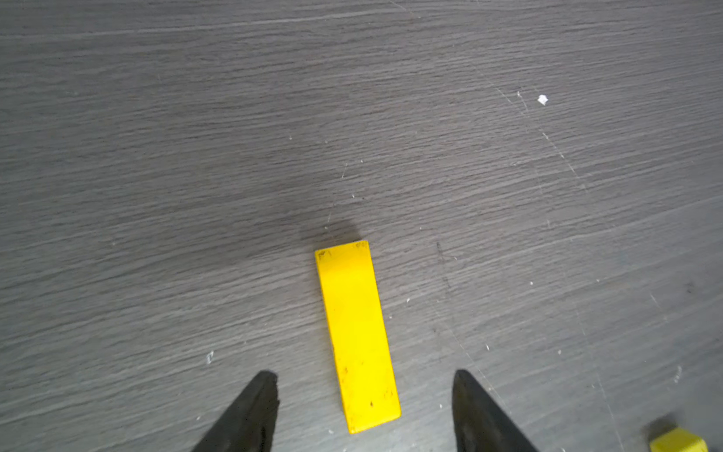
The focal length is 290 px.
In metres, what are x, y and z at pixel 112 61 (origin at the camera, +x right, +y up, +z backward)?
(-0.133, 0.082, -0.152)

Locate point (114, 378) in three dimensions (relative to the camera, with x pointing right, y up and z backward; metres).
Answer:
(-0.119, -0.069, -0.139)

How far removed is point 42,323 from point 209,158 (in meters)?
0.10

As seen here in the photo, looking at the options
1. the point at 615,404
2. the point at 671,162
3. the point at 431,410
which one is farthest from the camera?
the point at 671,162

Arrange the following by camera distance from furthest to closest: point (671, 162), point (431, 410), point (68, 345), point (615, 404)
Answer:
point (671, 162) → point (615, 404) → point (431, 410) → point (68, 345)

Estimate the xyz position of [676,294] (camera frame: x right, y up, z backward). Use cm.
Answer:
(23.3, -4.8, -22.0)

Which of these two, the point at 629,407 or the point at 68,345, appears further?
the point at 629,407

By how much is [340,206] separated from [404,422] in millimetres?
121

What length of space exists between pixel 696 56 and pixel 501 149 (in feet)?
0.70

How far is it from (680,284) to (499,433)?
25.7 centimetres

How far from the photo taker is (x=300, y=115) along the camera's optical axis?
0.17 metres

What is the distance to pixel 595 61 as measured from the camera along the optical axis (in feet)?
0.73

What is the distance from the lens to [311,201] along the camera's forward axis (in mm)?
167

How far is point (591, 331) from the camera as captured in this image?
200 millimetres

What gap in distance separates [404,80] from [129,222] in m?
0.17

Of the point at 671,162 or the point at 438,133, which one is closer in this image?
the point at 438,133

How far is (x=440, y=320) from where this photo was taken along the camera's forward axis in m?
0.18

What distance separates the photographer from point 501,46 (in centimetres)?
20.6

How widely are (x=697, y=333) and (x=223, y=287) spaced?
1.091 feet

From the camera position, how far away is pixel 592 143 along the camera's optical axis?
21.6 centimetres

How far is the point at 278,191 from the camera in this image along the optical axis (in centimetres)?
16.4

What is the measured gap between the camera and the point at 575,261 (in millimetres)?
203
